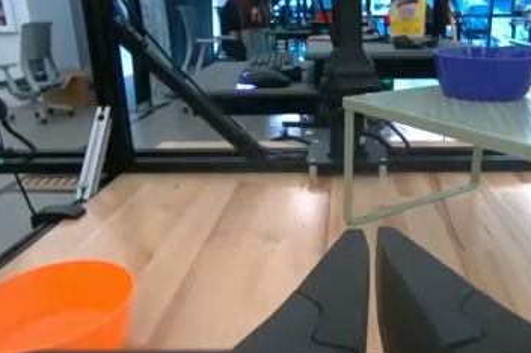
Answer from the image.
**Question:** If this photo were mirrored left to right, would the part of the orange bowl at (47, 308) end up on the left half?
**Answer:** No.

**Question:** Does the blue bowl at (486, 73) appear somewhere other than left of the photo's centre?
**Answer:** Yes.

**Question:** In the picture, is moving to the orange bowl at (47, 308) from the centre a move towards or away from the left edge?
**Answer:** Towards.

